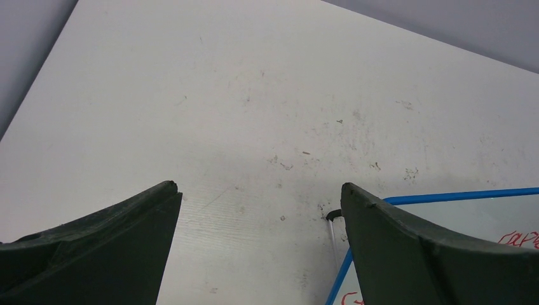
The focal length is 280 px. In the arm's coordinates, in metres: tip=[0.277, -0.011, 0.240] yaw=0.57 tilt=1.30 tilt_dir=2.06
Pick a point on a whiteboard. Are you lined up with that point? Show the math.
Whiteboard: at (494, 219)
Where the gripper would land if lowered straight down: (216, 236)
Gap right in the picture ≈ 0.263 m
Gap up in the picture ≈ 0.008 m
Picture right, in the arm's axes = (cos(yaw), sin(yaw)) = (cos(0.57), sin(0.57)) = (0.842, 0.540)
Picture up, in the arm's axes = (-sin(yaw), cos(yaw)) = (-0.540, 0.842)
Move = gap right × picture right + gap up × picture up = 0.263 × (0.842, 0.540) + 0.008 × (-0.540, 0.842) = (0.217, 0.149) m
New position = tip + move = (0.277, -0.011) + (0.217, 0.149) = (0.494, 0.138) m
Distance to move = √(0.217² + 0.149²) = 0.263 m
Lined up (within 0.02 m)? 0.263 ≥ 0.02, so no
